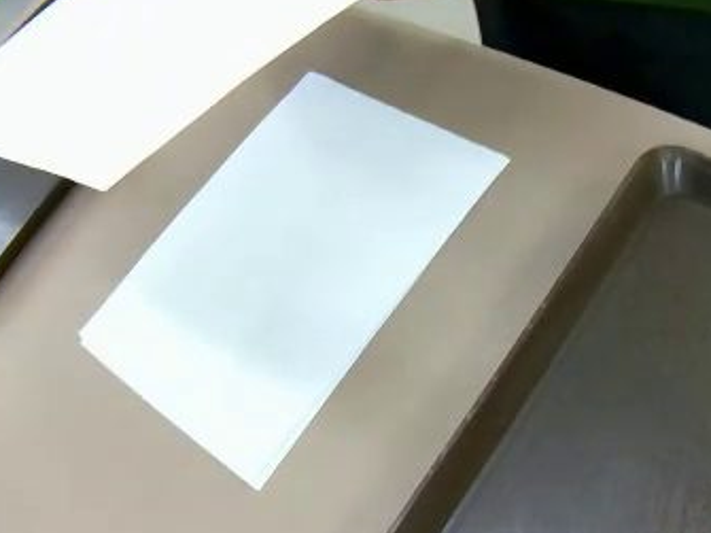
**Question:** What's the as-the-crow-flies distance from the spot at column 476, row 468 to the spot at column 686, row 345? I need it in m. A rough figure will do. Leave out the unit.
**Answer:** 0.15

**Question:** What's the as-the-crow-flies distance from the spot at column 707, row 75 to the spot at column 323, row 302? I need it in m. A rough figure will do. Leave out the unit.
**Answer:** 0.47

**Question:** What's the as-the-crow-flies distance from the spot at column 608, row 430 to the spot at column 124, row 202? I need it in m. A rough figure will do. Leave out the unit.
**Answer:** 0.44

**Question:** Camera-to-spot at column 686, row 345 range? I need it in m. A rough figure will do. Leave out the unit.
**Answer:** 0.43

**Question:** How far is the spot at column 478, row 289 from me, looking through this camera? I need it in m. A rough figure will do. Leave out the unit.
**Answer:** 0.50

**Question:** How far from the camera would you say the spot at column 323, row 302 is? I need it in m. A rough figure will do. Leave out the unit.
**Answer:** 0.53

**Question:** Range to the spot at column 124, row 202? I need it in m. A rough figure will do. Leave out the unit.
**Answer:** 0.65

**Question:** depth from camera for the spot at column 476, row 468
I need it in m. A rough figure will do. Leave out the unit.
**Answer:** 0.43

